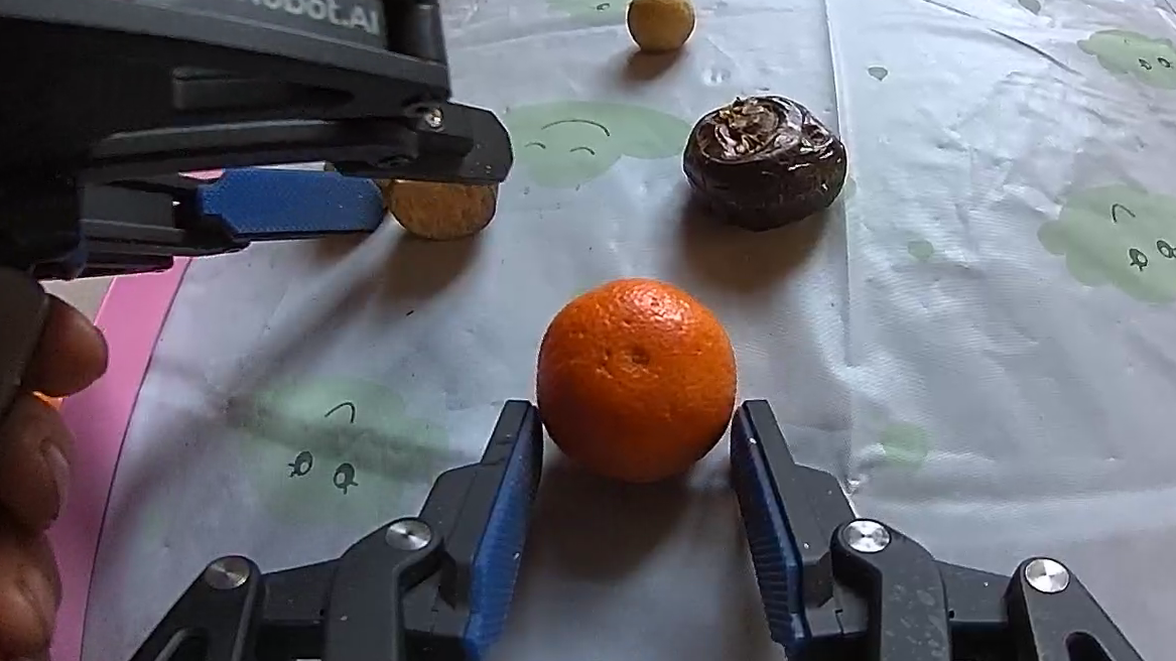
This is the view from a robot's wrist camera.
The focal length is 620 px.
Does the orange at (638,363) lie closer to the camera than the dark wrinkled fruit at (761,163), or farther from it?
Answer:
closer
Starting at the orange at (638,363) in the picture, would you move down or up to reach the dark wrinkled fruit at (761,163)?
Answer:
up
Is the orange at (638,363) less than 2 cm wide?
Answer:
No.
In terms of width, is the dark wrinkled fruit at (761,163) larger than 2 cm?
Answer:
Yes.
